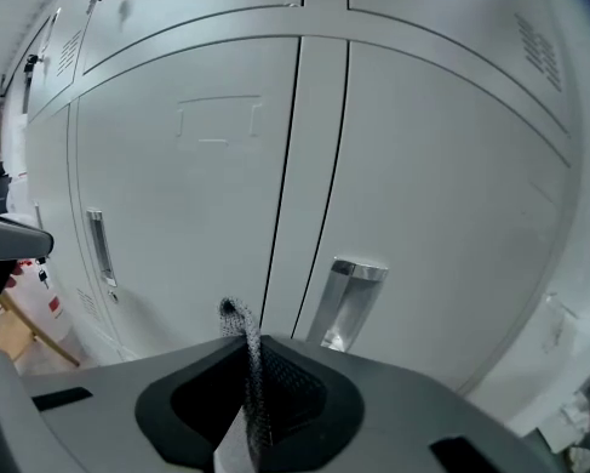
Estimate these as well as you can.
I wonder if the surface at (x=238, y=187) is further away from the camera than the surface at (x=287, y=290). Return a boolean.
false
Check if the surface at (x=355, y=269) is closer to camera than the surface at (x=347, y=97). Return a boolean.
false
What's the distance to the surface at (x=287, y=100) from the camera position (centimetres)?
approximately 10.6 centimeters
In this picture, how far from the camera is the surface at (x=366, y=146) (centimetres)?
approximately 11.3 centimeters
how far between the surface at (x=355, y=269) and the surface at (x=238, y=187)
Measure in centimetres.
approximately 10.7 centimeters
